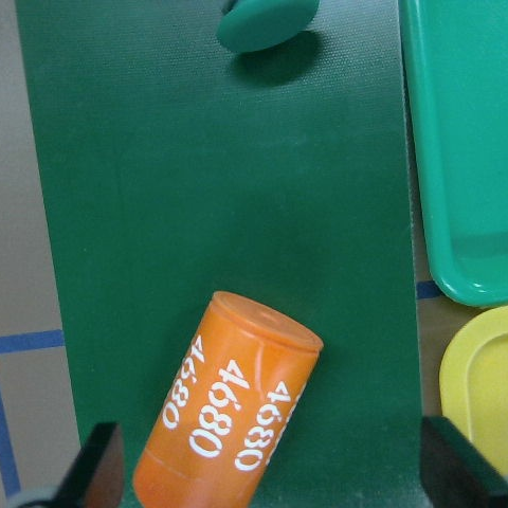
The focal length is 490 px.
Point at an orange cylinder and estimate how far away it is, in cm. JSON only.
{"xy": [249, 360], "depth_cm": 16.3}
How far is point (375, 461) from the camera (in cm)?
21.4
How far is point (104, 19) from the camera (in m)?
0.19
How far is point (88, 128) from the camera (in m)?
0.20
